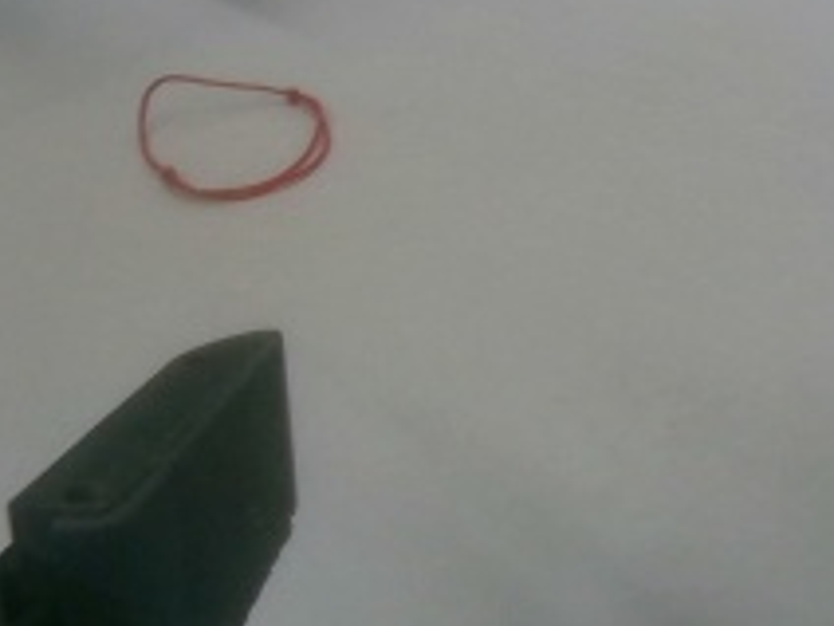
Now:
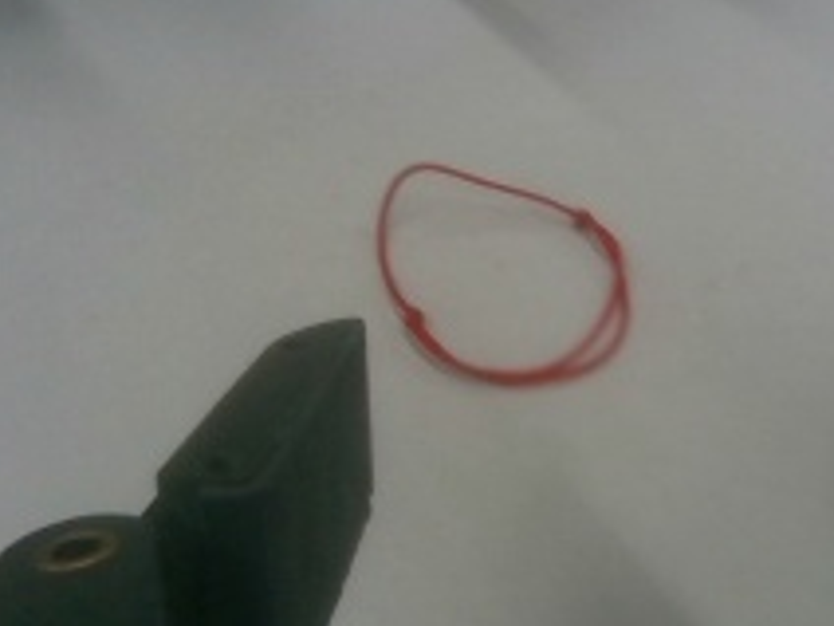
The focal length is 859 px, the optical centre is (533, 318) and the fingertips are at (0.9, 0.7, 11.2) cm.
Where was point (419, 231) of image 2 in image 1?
[173, 129]
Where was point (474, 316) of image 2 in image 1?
[214, 165]
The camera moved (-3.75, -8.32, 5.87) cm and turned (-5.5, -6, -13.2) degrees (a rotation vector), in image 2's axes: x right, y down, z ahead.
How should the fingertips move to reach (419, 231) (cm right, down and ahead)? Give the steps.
In image 1: (173, 129)
Lens distortion: small
Corrected for the turn = (173, 129) rotated by (5.5, 6, 13.2) degrees = (326, -18)
Parallax in y = -18 - 231 = -249 px
Pixels from centre = -18 - 318 = -336 px
Depth = (focal length * move down - pixels from centre * move ahead) / parallax = (859 * (-8.32) - (-336) * 5.87) / (-249) = (-7146.88 - (-1972.32)) / (-249) = -5174.56 / (-249) = 20.8 cm
Right of the camera = (x - centre x) * depth / focal length = (419 - 533) * 20.8 / 859 = -2.8 cm
Down from the camera = (y - centre y) * depth / focal length = (231 - 318) * 20.8 / 859 = -2.1 cm
Offset = (right, down, depth) - fingertips = (-2.8, -2.1, 20.8) - (0.9, 0.7, 11.2) = (-3.7, -2.8, 9.6) cm
Between the fingers? no
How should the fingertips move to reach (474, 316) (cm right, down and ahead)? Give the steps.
In image 1: (214, 165)
Lens distortion: small
Corrected for the turn = (214, 165) rotated by (5.5, 6, 13.2) degrees = (357, 26)
Parallax in y = 26 - 316 = -290 px
Pixels from centre = 26 - 318 = -292 px
Depth = (focal length * move down - pixels from centre * move ahead) / parallax = (859 * (-8.32) - (-292) * 5.87) / (-290) = (-7146.88 - (-1714.04)) / (-290) = -5432.84 / (-290) = 18.7 cm
Right of the camera = (x - centre x) * depth / focal length = (474 - 533) * 18.7 / 859 = -1.3 cm
Down from the camera = (y - centre y) * depth / focal length = (316 - 318) * 18.7 / 859 = 0.0 cm
Offset = (right, down, depth) - fingertips = (-1.3, 0.0, 18.7) - (0.9, 0.7, 11.2) = (-2.2, -0.7, 7.5) cm
Between the fingers? no
